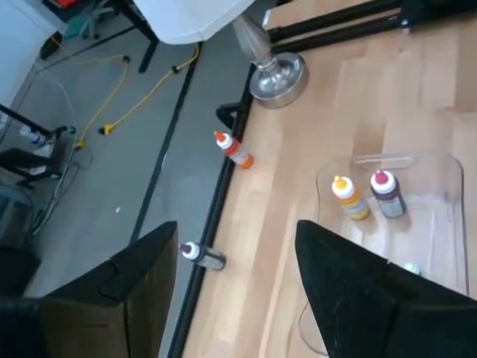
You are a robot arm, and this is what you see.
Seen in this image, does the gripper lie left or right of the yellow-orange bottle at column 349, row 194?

left

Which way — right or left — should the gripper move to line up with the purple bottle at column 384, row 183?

right

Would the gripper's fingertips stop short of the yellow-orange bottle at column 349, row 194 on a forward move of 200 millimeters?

yes

